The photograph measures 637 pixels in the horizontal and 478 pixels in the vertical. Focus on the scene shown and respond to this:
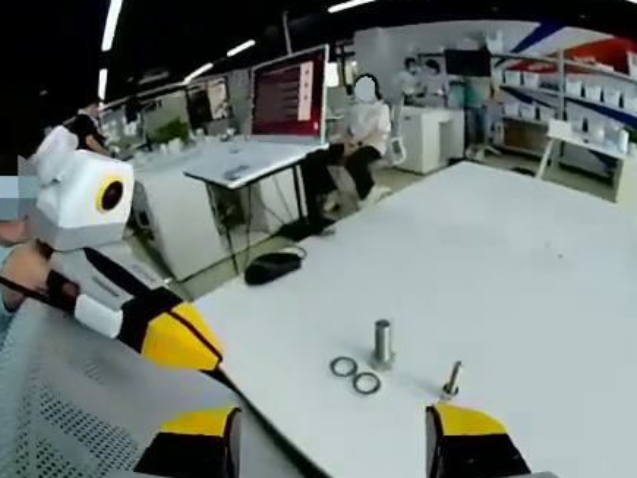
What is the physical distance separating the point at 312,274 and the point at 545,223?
61.5 centimetres

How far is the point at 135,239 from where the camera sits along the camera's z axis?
10.165ft

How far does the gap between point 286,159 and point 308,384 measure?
477mm

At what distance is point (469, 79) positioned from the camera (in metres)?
3.489

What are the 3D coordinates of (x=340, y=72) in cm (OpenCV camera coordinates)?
(38.0, -295.7, 491.1)

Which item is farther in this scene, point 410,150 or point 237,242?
point 410,150

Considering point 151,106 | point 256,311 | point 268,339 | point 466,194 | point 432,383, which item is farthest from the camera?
point 151,106

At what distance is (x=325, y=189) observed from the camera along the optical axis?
286.2cm

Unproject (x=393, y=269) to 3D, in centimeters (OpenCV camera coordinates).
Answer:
(13.6, 5.3, 54.9)

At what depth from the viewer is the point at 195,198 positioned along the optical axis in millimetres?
2110

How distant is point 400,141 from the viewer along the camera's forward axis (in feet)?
8.341

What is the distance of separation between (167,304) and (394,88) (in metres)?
5.509

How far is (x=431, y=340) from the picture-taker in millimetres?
382

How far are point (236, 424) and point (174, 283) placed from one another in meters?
2.448

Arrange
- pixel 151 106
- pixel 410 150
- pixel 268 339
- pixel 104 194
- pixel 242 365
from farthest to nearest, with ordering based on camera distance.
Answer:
pixel 151 106, pixel 410 150, pixel 268 339, pixel 242 365, pixel 104 194

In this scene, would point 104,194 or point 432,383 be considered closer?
point 104,194

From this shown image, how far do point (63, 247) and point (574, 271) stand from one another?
744 mm

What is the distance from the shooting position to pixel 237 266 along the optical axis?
7.643 feet

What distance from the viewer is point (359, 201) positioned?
2610 millimetres

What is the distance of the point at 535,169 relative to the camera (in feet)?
12.270

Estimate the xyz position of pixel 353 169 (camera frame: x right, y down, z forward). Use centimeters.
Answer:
(28.4, -56.9, 246.6)

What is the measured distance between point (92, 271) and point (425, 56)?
5.329 m

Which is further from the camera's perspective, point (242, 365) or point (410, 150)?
point (410, 150)
